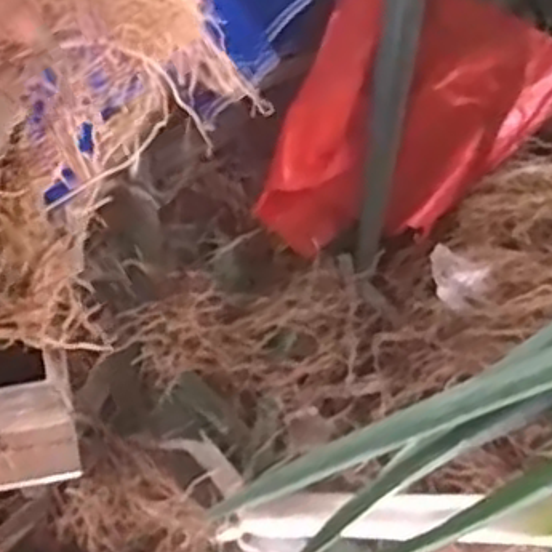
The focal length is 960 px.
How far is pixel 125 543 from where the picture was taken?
62.2 cm

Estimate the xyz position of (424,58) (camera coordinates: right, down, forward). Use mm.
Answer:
(116, -170, 740)

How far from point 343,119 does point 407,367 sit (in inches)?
7.70

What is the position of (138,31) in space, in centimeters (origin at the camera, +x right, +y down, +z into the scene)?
(-5.3, -9.5, 36.4)

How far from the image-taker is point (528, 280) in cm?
60.8

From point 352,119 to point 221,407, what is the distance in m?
0.240

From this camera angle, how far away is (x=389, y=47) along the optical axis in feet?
2.425

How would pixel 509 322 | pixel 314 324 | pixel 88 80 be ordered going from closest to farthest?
pixel 88 80
pixel 509 322
pixel 314 324

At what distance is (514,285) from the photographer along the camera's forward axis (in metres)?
0.610

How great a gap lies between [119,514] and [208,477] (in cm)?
6.3

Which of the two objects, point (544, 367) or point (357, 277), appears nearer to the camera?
point (544, 367)

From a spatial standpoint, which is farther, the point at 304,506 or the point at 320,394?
the point at 320,394

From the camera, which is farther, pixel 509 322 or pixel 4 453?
pixel 509 322

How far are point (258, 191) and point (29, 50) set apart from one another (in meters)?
0.382

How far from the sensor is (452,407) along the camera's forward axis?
520mm

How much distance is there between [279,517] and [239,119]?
303mm

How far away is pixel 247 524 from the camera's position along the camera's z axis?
62.0 centimetres

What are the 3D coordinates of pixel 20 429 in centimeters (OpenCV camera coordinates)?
(-13.0, 7.8, 48.7)

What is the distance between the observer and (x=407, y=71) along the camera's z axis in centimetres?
73.8

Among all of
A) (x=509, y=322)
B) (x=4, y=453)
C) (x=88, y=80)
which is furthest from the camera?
(x=509, y=322)

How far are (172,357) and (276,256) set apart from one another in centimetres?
11.0

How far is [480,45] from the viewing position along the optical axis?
747 mm

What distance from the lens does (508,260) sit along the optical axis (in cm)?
62.3
